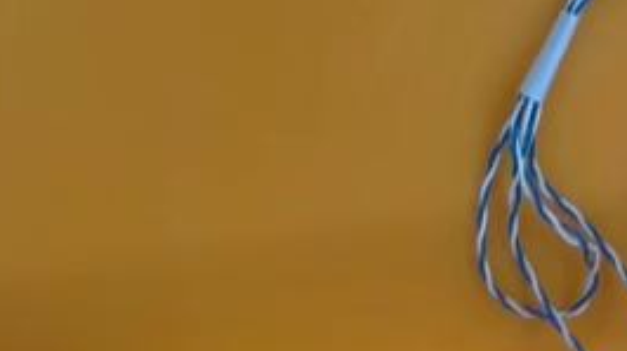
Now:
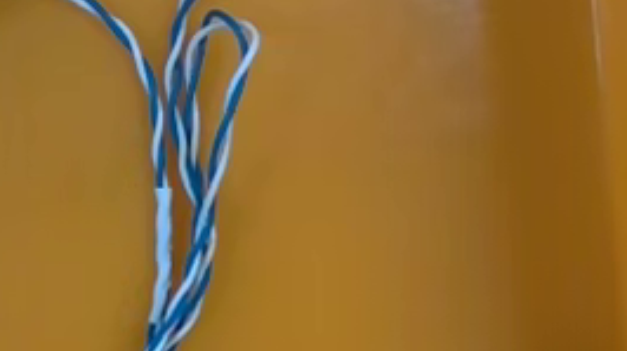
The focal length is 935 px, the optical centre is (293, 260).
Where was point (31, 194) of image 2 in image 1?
out of view
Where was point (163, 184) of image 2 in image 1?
out of view
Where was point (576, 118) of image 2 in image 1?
out of view
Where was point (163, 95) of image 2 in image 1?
out of view
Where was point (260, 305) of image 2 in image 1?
out of view
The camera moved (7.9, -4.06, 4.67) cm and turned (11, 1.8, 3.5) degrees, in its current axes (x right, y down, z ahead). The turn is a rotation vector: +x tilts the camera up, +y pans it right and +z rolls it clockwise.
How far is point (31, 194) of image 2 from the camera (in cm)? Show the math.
Same point in image 1: out of view, so can't triangulate
Depth by eye ~ 15.4 cm
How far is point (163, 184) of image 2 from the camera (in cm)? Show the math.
Same point in image 1: out of view, so can't triangulate
Depth by eye ~ 15.5 cm
